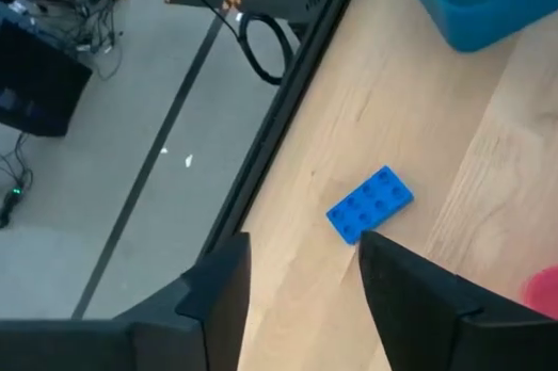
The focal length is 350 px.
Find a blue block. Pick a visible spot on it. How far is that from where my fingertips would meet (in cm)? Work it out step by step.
Where the fingertips would meet: at (303, 252), depth ≈ 11.0 cm
Blue block: at (369, 205), depth ≈ 27.2 cm
Ahead = object depth - fingertip depth = 27.2 - 11.0 = 16.2 cm
Right of the fingertips ≈ 6.7 cm
Down from the fingertips ≈ -0.9 cm
Straight-line distance = √(ahead² + right² + down²) = √(16.2² + 6.7² + (-0.9)²) = 17.6 cm
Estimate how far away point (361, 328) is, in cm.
27.2
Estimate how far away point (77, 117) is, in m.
2.043
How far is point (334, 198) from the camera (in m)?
0.307
